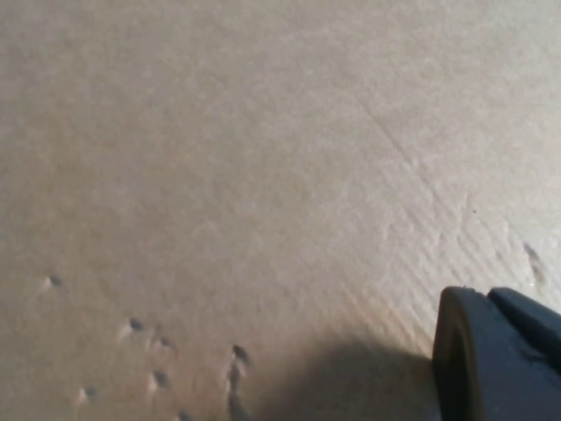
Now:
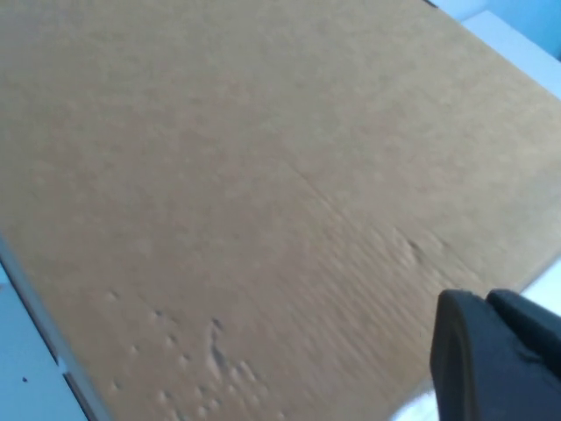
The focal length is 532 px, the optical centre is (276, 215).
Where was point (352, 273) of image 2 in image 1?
[452, 286]
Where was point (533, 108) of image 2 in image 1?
out of view
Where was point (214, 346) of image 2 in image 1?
[234, 399]
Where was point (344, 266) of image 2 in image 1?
[439, 273]
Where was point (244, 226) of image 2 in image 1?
[288, 186]
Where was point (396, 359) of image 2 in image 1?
out of view
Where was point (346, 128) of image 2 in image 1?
[437, 60]
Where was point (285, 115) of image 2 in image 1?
[352, 23]
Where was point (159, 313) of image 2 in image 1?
[137, 324]
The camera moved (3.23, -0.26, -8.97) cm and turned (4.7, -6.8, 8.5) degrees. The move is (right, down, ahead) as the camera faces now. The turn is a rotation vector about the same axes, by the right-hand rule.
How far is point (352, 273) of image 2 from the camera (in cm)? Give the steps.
Same point in image 1: (452, 286)
Lens distortion: small
Corrected for the turn = (452, 286) rotated by (-4.7, 6.8, -8.5) degrees = (541, 302)
Shift in x = 541 - 352 = 189 px
Pixels from centre = 541 - 276 = 265 px
Depth = (focal length × move right - pixels from centre × move ahead) / shift = (532 × 3.23 - 265 × (-8.97)) / 189 = (1718.36 - (-2377.05)) / 189 = 4095.41 / 189 = 21.7 cm
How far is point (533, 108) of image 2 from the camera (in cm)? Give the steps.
Same point in image 1: out of view, so can't triangulate
Depth by eye ≈ 29.1 cm
